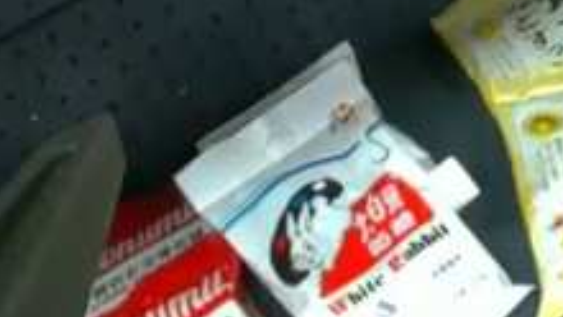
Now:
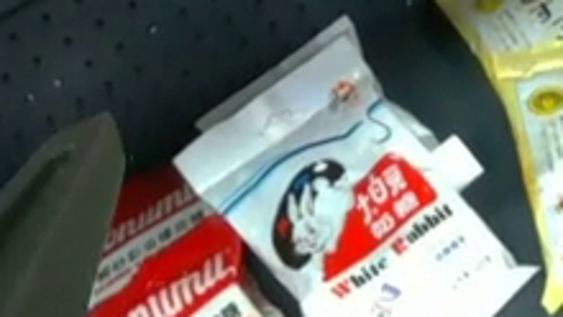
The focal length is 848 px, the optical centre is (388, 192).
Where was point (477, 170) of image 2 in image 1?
[473, 190]
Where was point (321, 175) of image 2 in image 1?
[319, 193]
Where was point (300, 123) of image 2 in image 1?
[300, 144]
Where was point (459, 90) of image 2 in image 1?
[456, 115]
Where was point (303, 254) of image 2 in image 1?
[300, 270]
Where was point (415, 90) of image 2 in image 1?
[413, 115]
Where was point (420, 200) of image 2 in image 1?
[417, 219]
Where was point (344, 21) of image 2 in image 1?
[344, 46]
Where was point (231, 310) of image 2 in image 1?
out of view
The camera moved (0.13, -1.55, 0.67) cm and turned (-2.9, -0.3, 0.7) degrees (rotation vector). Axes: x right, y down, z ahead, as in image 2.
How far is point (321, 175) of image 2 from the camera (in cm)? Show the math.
Match in image 1: (319, 193)
Lens distortion: small
Corrected for the turn = (319, 193) rotated by (2.9, 0.3, -0.7) degrees = (323, 151)
Disparity in y = 151 - 175 = -24 px
Pixels from centre = 151 - 192 = -41 px
Depth = (focal length * move down - pixels from centre * move ahead) / disparity = (848 * (-1.55) - (-41) * 0.67) / (-24) = (-1314.4 - (-27.47)) / (-24) = -1286.93 / (-24) = 53.6 cm
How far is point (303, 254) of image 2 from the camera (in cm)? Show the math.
Match in image 1: (300, 270)
Lens distortion: small
Corrected for the turn = (300, 270) rotated by (2.9, 0.3, -0.7) degrees = (305, 228)
Disparity in y = 228 - 254 = -26 px
Pixels from centre = 228 - 192 = 36 px
Depth = (focal length * move down - pixels from centre * move ahead) / disparity = (848 * (-1.55) - 36 * 0.67) / (-26) = (-1314.4 - 24.12) / (-26) = -1338.52 / (-26) = 51.5 cm
